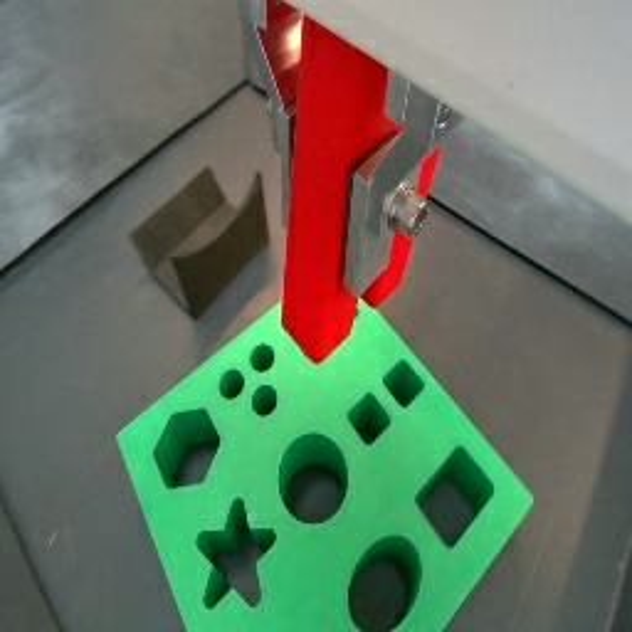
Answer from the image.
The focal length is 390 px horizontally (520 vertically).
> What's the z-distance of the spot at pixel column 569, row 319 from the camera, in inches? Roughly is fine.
Approximately 16in
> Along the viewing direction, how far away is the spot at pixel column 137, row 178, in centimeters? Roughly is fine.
Approximately 54cm
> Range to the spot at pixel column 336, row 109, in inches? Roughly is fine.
Approximately 4in
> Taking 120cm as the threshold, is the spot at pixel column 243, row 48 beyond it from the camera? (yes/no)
No
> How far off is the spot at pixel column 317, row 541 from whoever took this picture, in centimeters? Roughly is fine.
Approximately 27cm
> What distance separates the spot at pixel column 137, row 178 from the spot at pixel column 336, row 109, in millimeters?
Approximately 513mm
